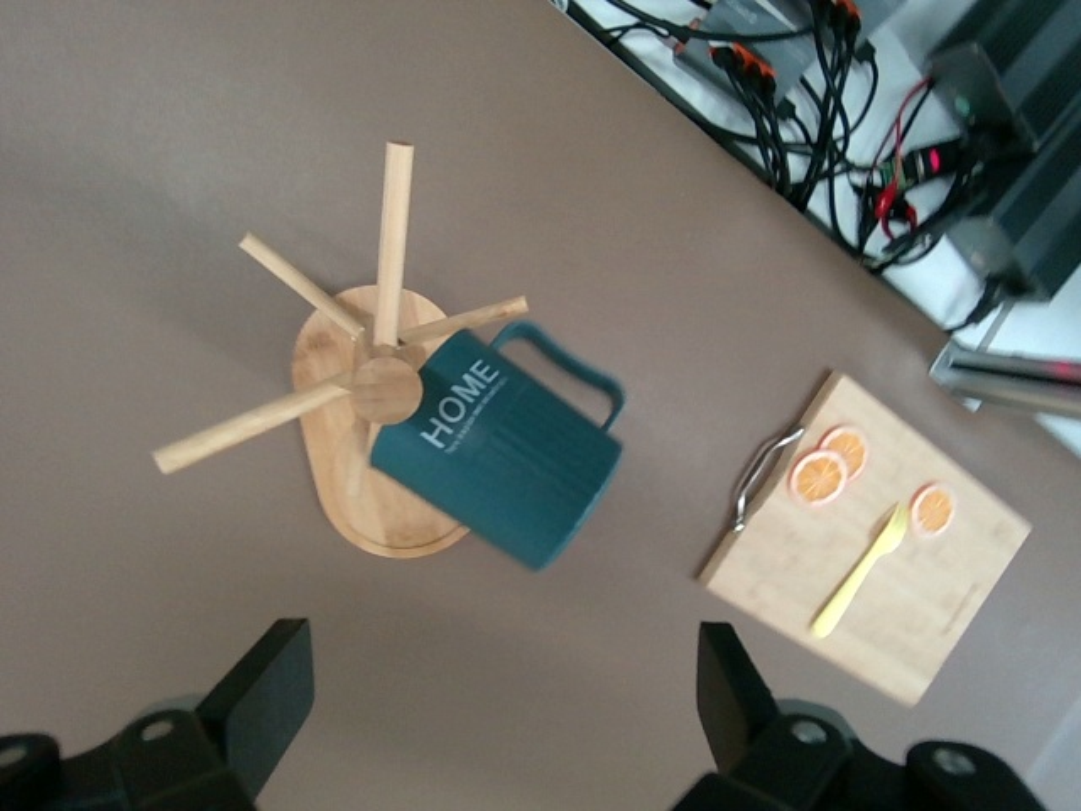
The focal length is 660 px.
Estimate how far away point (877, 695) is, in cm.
72.7
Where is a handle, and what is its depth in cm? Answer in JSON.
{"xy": [524, 330], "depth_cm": 53.5}
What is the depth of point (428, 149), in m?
0.49
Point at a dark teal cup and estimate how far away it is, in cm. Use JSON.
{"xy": [497, 451], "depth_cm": 28.5}
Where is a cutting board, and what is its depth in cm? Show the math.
Pixel: (779, 566)
Endpoints: (804, 646), (933, 446)
Size in the image = √((933 − 804)² + (646 − 446)²) = 238 px
Physical size ≈ 24.1 cm
Depth = focal length × physical size ÷ size in the image = 660 × 24.1 ÷ 238 = 66.8 cm
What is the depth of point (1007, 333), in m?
0.69
